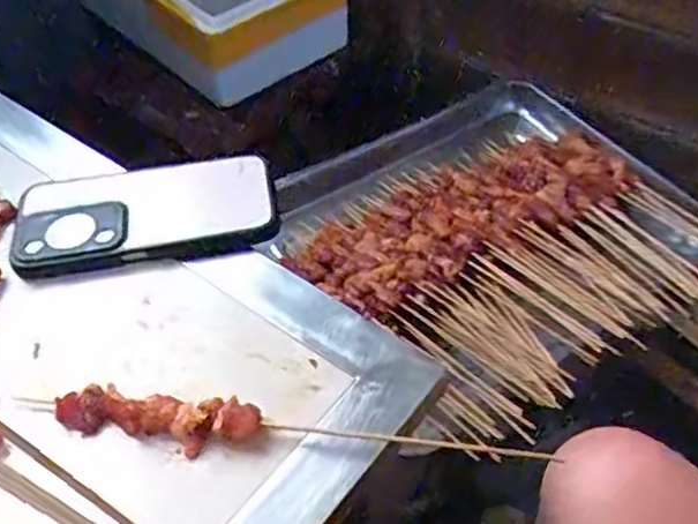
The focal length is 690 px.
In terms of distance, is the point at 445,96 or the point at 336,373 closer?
the point at 336,373

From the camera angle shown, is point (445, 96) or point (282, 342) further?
point (445, 96)

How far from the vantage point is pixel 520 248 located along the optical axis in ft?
2.197

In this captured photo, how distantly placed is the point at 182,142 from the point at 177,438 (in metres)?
0.644

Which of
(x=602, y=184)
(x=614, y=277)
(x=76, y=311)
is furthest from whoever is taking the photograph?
(x=602, y=184)

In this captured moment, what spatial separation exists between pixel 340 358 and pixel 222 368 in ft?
0.222

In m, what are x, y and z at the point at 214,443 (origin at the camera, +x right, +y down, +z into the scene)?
(-0.070, 0.095, 0.363)

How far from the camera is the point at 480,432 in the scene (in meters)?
0.534

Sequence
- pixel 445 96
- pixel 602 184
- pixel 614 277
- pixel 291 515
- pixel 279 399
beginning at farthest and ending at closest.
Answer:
pixel 445 96
pixel 602 184
pixel 614 277
pixel 279 399
pixel 291 515

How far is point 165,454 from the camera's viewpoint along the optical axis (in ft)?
1.199

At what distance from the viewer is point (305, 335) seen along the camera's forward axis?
41.1 centimetres

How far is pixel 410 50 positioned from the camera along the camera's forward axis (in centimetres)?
84.9

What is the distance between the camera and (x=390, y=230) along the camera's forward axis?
0.686 meters

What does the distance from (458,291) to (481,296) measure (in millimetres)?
22

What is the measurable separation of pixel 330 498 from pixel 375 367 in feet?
0.261

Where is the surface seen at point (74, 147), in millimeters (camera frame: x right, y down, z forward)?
(-210, -88, 539)

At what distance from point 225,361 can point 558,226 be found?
16.71 inches

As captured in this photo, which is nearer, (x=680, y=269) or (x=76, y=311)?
(x=76, y=311)

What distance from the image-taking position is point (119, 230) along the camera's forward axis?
0.457 meters

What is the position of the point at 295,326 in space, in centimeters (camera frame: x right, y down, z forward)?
(-3.2, 3.9, 41.6)

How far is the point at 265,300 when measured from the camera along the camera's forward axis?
43.4 cm

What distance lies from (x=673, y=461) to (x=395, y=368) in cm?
18.5

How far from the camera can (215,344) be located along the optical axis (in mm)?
407
